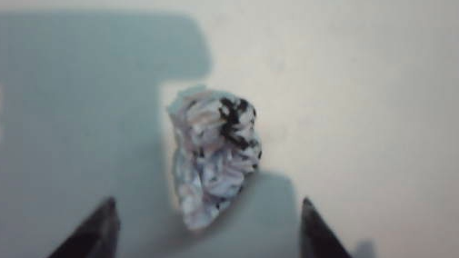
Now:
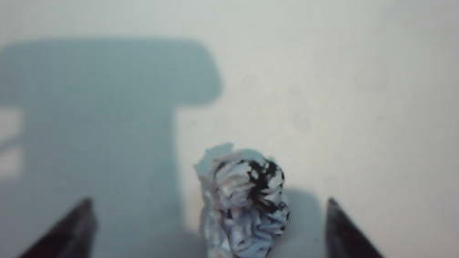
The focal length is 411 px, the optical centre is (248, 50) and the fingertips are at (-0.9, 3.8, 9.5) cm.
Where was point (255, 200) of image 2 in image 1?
[226, 136]
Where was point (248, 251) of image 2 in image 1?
[219, 187]
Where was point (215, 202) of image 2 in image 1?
[187, 140]
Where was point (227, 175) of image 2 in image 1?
[198, 112]
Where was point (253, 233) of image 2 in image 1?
[224, 170]
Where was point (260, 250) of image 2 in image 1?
[232, 187]
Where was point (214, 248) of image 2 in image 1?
[185, 184]
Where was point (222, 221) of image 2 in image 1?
[194, 161]
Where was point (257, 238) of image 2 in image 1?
[229, 175]
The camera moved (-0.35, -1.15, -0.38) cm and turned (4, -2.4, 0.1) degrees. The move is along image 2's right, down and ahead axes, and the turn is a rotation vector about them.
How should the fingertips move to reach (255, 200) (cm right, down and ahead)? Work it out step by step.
Same point in image 1: (226, 136)
Lens distortion: small
With the camera's turn undone = (226, 136) rotated by (-4, 2.4, -0.1) degrees = (243, 166)
Parallax in y = 166 - 200 = -34 px
Pixels from centre = 166 - 50 = 116 px
Depth = (focal length · move down - pixels from centre · move ahead) / parallax = (411 · (-1.15) - 116 · (-0.38)) / (-34) = (-472.65 - (-44.08)) / (-34) = -428.57 / (-34) = 12.6 cm
Right of the camera = (x - centre x) · depth / focal length = (255 - 248) · 12.6 / 411 = 0.2 cm
Down from the camera = (y - centre y) · depth / focal length = (200 - 50) · 12.6 / 411 = 4.6 cm
From the fingertips = (right, down, depth) - fingertips = (0.2, 4.6, 12.6) - (-0.9, 3.8, 9.5) = (1.1, 0.8, 3.1) cm
Would the fingertips close on that exact spot? no
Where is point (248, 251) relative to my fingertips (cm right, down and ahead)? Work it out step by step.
Same point in image 1: (219, 187)
Lens distortion: small
With the camera's turn undone = (219, 187) rotated by (-4, 2.4, -0.1) degrees = (236, 219)
Parallax in y = 219 - 251 = -32 px
Pixels from centre = 219 - 50 = 169 px
Depth = (focal length · move down - pixels from centre · move ahead) / parallax = (411 · (-1.15) - 169 · (-0.38)) / (-32) = (-472.65 - (-64.22)) / (-32) = -408.43 / (-32) = 12.8 cm
Right of the camera = (x - centre x) · depth / focal length = (248 - 248) · 12.8 / 411 = 0.0 cm
Down from the camera = (y - centre y) · depth / focal length = (251 - 50) · 12.8 / 411 = 6.3 cm
From the fingertips = (right, down, depth) - fingertips = (0.0, 6.3, 12.8) - (-0.9, 3.8, 9.5) = (0.9, 2.5, 3.3) cm
Would the fingertips close on that exact spot? no
